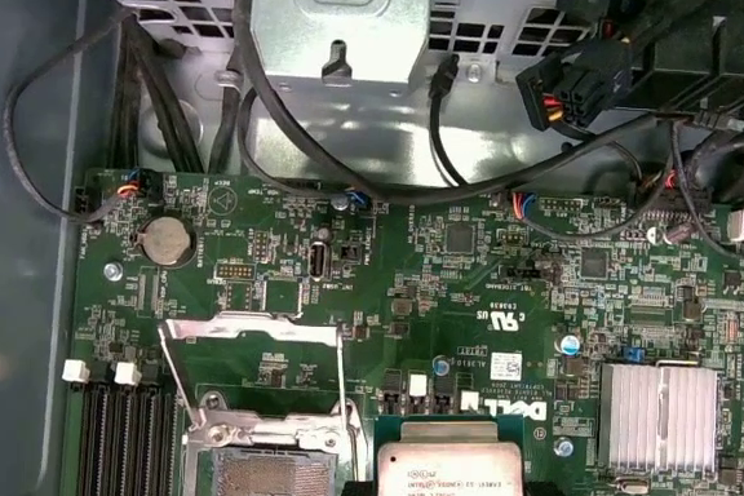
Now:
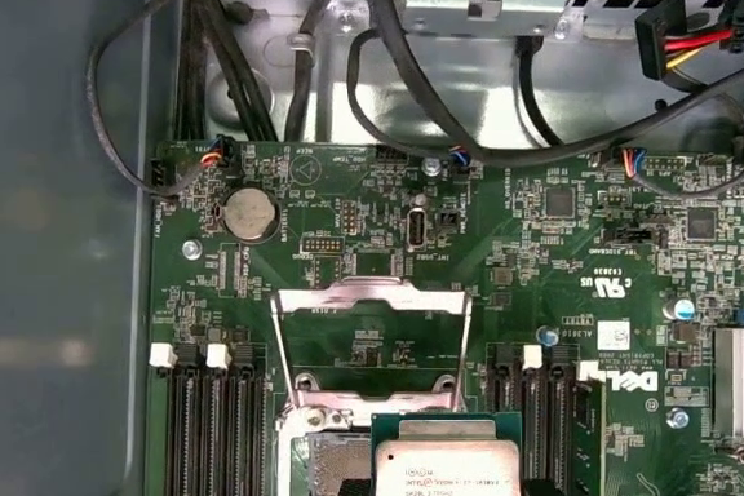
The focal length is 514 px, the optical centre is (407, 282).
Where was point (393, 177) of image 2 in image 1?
[303, 210]
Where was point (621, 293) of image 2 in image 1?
[515, 327]
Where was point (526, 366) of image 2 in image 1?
[411, 394]
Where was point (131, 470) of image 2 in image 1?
[46, 475]
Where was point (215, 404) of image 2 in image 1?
[128, 417]
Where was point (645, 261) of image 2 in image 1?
[539, 297]
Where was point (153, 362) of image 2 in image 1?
[66, 377]
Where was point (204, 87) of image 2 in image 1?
[138, 117]
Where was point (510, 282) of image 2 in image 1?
[409, 312]
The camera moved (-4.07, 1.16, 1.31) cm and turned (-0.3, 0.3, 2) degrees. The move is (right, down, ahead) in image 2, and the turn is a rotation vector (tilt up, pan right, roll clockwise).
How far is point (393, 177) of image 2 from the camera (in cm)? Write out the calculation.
In image 1: (303, 210)
Lens distortion: small
Corrected for the turn = (303, 210) rotated by (0.3, -0.3, -2) degrees = (298, 211)
Parallax in x = 298 − 393 = -95 px
Pixels from centre = 298 − 407 = -109 px
Depth = (focal length × move right − pixels from centre × move ahead) ÷ parallax = (514 × (-4.07) − (-109) × 1.31) ÷ (-95) = (-2091.98 − (-142.79)) ÷ (-95) = -1949.19 ÷ (-95) = 20.5 cm
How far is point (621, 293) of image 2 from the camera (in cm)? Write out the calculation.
In image 1: (515, 327)
Lens distortion: small
Corrected for the turn = (515, 327) rotated by (0.3, -0.3, -2) degrees = (514, 320)
Parallax in x = 514 − 621 = -107 px
Pixels from centre = 514 − 407 = 107 px
Depth = (focal length × move right − pixels from centre × move ahead) ÷ parallax = (514 × (-4.07) − 107 × 1.31) ÷ (-107) = (-2091.98 − 140.17) ÷ (-107) = -2232.15 ÷ (-107) = 20.9 cm
